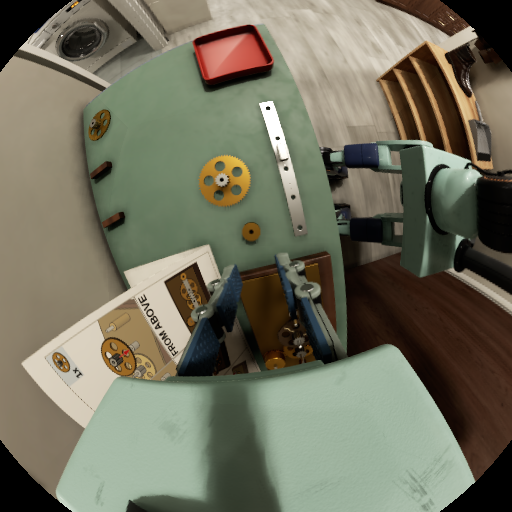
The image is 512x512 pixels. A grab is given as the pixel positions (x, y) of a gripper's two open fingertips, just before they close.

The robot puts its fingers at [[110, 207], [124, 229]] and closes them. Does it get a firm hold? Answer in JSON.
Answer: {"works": true}

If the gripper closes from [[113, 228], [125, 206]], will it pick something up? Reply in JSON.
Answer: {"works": false, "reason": "slips"}

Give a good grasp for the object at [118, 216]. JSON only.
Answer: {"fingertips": [[112, 211], [117, 228]]}

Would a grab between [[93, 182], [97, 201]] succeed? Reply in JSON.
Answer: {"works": false, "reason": "misses"}

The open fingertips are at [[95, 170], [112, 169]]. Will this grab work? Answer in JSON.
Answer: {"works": false, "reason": "blocked"}

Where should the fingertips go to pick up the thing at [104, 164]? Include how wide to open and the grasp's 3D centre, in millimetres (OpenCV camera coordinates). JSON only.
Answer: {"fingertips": [[101, 162], [104, 178]], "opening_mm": 35, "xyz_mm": [-282, -157, 244]}

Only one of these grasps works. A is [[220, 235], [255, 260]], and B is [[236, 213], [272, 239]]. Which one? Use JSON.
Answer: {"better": "B", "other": "misses"}

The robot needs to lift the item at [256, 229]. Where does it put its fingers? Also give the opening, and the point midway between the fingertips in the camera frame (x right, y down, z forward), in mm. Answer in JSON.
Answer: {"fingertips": [[235, 226], [267, 234]], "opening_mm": 49, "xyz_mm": [-7, -38, 278]}

